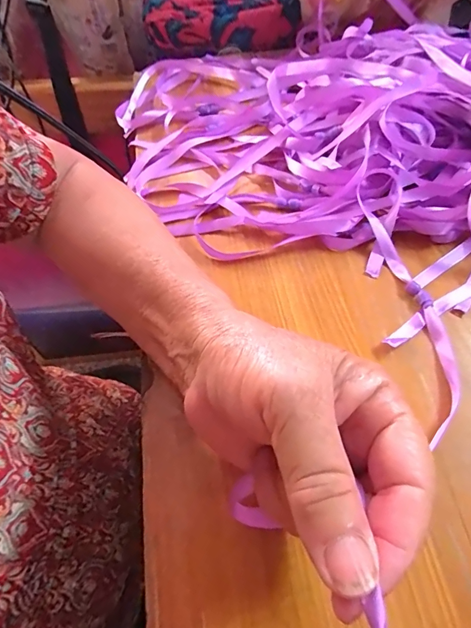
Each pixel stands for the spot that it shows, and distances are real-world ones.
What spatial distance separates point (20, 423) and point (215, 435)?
159 mm

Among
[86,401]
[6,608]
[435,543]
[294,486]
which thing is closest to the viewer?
[294,486]

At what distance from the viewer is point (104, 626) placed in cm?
31.0

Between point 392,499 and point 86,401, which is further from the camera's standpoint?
point 86,401

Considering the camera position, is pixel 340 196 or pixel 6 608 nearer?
pixel 6 608

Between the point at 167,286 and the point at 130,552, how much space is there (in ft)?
0.838

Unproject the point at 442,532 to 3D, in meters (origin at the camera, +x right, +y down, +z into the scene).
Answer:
(0.101, 0.107, 0.186)

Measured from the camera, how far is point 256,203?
12.87 inches

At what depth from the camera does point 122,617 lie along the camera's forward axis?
0.330m

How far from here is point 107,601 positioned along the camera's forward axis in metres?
0.309

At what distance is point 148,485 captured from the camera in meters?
0.219

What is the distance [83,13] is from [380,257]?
46.6 cm

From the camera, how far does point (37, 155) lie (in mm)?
261

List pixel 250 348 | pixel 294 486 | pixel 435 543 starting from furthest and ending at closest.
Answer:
pixel 435 543 → pixel 250 348 → pixel 294 486

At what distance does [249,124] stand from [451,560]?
1.249ft

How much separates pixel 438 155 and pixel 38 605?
1.376ft

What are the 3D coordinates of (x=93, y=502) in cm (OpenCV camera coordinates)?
(-10.6, 14.3, 30.8)

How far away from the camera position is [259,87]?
41.3 centimetres

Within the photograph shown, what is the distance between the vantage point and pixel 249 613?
17.9 centimetres

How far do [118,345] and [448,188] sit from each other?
0.886 meters

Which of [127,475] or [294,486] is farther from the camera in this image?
[127,475]

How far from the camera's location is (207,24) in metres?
0.453

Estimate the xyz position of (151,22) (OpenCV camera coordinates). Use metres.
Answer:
(-0.092, -0.321, 0.446)
